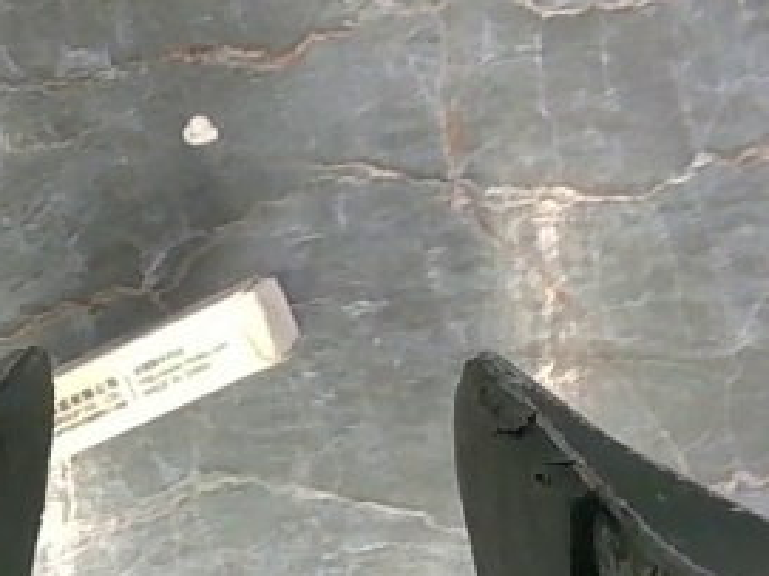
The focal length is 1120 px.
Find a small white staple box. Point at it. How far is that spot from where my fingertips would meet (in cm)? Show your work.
Where the fingertips would meet: at (248, 382), depth ≈ 14.9 cm
Small white staple box: at (234, 333), depth ≈ 21.2 cm
Ahead = object depth − fingertip depth = 21.2 − 14.9 = 6.3 cm
Right of the fingertips ≈ -0.4 cm
Down from the fingertips ≈ -0.2 cm
Distance = √(ahead² + right² + down²) = √(6.3² + (-0.4)² + (-0.2)²) = 6.3 cm
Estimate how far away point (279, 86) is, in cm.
23.7
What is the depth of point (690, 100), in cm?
22.8
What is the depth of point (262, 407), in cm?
24.4
